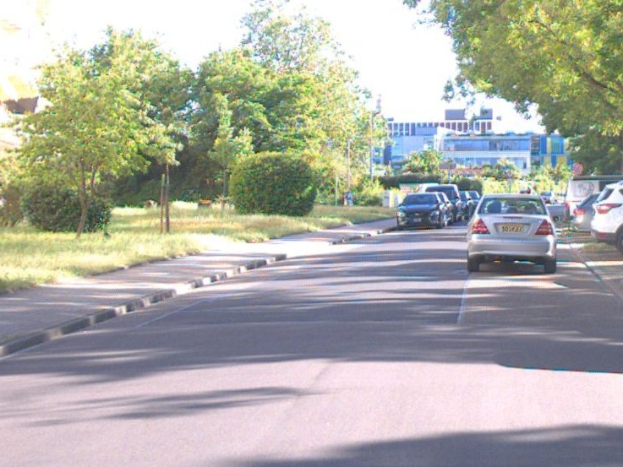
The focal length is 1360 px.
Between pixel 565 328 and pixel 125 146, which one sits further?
pixel 125 146

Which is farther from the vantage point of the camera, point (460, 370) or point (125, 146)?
point (125, 146)

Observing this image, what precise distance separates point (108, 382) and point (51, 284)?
10821mm

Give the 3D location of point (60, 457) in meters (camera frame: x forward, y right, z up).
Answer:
(8.67, -1.52, -1.30)

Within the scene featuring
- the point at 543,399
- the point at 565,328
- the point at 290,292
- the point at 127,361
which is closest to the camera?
the point at 543,399

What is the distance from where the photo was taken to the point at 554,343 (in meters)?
14.7

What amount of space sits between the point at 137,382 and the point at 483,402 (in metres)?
3.22

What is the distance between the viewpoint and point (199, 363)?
1329 cm

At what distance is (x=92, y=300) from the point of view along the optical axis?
69.1 ft

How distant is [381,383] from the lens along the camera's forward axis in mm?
11408

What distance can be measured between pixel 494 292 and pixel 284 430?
42.8 ft

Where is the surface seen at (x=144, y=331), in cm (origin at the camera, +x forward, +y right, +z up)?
(1697, -200, -113)

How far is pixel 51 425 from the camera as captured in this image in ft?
33.1

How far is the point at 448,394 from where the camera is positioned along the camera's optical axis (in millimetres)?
11000

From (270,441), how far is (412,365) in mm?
4101

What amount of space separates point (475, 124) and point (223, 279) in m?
31.3

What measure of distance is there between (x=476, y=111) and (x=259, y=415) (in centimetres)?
4667

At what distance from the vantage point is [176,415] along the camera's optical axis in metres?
10.1

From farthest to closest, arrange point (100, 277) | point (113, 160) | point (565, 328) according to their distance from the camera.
1. point (113, 160)
2. point (100, 277)
3. point (565, 328)

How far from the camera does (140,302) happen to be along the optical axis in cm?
2061

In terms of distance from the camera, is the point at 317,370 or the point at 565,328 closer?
the point at 317,370

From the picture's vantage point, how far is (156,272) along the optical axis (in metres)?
28.1

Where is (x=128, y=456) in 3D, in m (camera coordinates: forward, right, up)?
(8.53, -1.10, -1.29)
